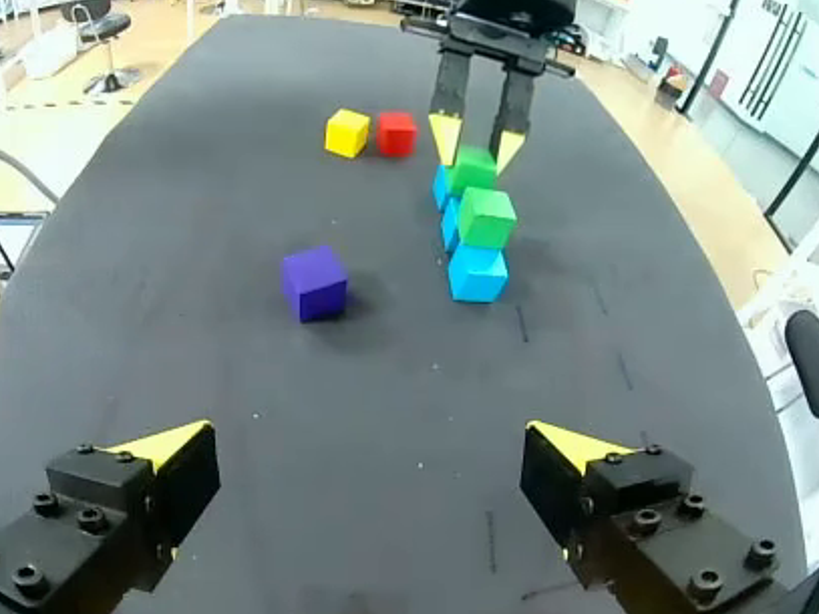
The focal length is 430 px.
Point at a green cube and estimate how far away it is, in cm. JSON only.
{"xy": [485, 218], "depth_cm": 26.7}
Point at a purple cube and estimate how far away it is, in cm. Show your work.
Pixel: (316, 278)
Edge pixels: (306, 250), (323, 316)
Size in pixels = √((323 − 306)² + (316 − 250)²) = 68 px
Real size ≈ 4.2 cm
Distance = focal length × real size ÷ size in pixels = 430 × 4.2 ÷ 68 = 26.6 cm
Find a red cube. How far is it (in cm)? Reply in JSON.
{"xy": [397, 127], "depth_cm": 37.4}
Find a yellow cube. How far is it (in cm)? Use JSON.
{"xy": [347, 127], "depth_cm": 35.9}
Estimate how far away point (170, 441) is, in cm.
8.5
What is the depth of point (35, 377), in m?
0.194
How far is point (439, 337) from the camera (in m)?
0.272
